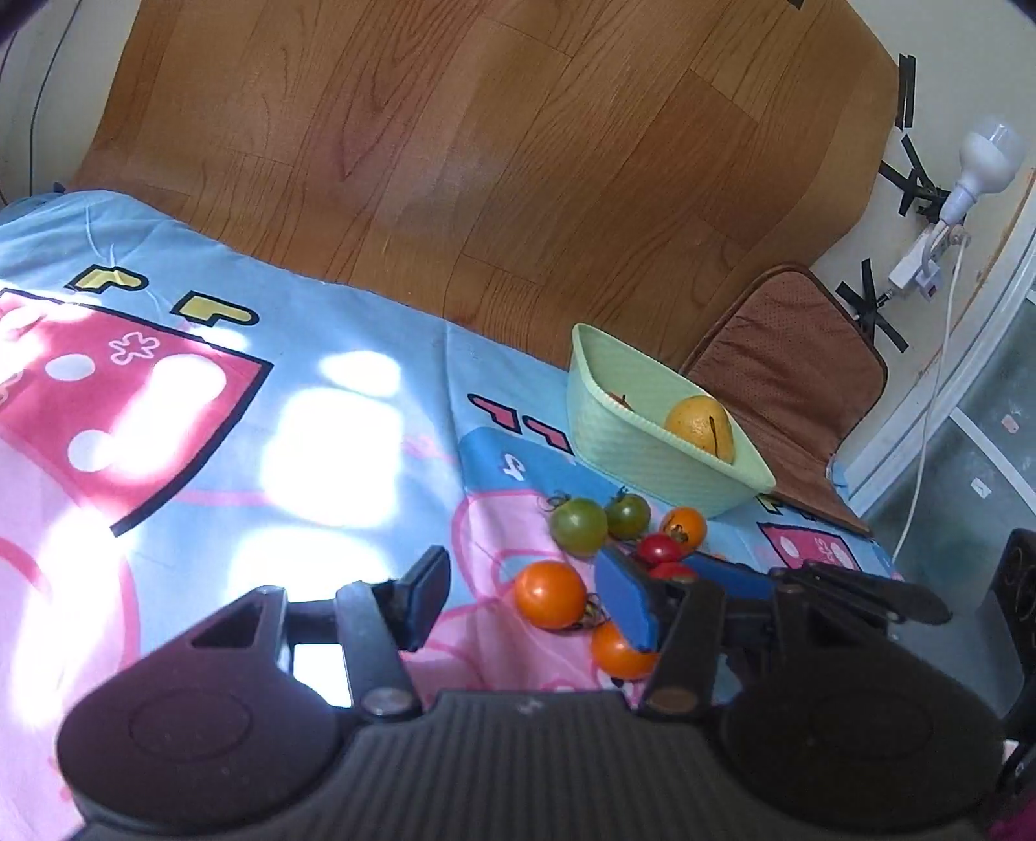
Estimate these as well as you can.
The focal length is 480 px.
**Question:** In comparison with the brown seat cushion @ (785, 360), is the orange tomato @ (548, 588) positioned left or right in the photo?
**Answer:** Left.

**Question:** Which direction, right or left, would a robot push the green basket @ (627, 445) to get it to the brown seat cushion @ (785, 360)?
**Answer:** Right.

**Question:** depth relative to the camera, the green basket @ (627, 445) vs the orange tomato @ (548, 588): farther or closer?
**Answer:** Farther.

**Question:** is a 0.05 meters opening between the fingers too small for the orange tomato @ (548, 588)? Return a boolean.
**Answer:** False

